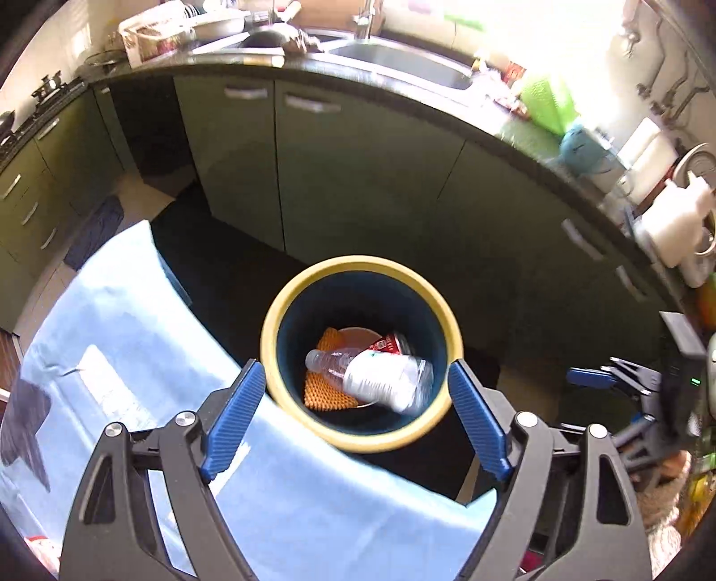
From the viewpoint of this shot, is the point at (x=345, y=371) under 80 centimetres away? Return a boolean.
true
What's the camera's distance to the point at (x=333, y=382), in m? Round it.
0.35
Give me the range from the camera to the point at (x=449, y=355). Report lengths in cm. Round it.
32
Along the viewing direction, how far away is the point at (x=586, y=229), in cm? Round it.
38
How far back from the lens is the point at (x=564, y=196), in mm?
360
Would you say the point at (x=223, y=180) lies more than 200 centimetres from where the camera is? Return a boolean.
false
